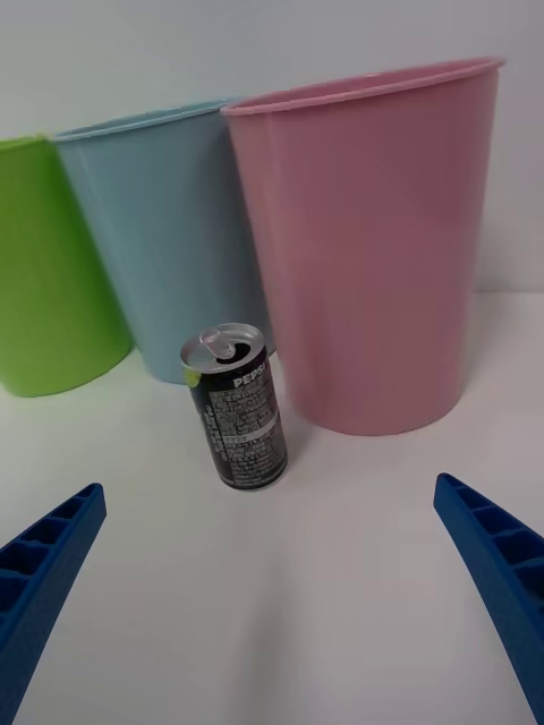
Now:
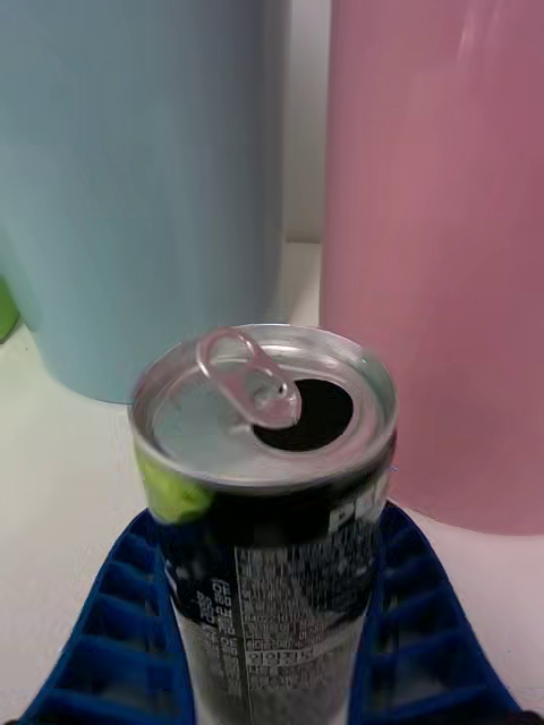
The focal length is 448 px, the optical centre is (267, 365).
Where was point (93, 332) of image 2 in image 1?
[167, 344]
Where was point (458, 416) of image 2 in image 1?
[318, 367]
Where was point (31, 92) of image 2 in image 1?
[141, 241]
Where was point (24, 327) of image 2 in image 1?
[136, 349]
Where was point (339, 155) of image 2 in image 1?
[257, 258]
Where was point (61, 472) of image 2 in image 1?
[150, 415]
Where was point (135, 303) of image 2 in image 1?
[187, 328]
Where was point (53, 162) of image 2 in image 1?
[149, 266]
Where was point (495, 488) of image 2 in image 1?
[348, 407]
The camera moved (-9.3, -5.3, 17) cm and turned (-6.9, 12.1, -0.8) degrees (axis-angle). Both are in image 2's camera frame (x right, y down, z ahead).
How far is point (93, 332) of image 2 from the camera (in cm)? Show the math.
In image 1: (167, 344)
Lens distortion: small
Corrected for the turn = (167, 344) rotated by (6.9, -12.1, 0.8) degrees = (60, 283)
Shift in y = 283 - 332 = -49 px
Pixels from centre = 283 - 365 = -82 px
Depth = (focal length × move down - pixels from centre × move ahead) / shift = (448 × (-5.3) - (-82) × 17) / (-49) = (-2374.4 - (-1394)) / (-49) = -980.4 / (-49) = 20.0 cm
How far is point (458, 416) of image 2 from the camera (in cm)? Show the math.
In image 1: (318, 367)
Lens distortion: small
Corrected for the turn = (318, 367) rotated by (6.9, -12.1, 0.8) degrees = (223, 313)
Shift in x = 223 - 458 = -235 px
Pixels from centre = 223 - 267 = -44 px
Depth = (focal length × move right - pixels from centre × move ahead) / shift = (448 × (-9.3) - (-44) × 17) / (-235) = (-4166.4 - (-748)) / (-235) = -3418.4 / (-235) = 14.5 cm
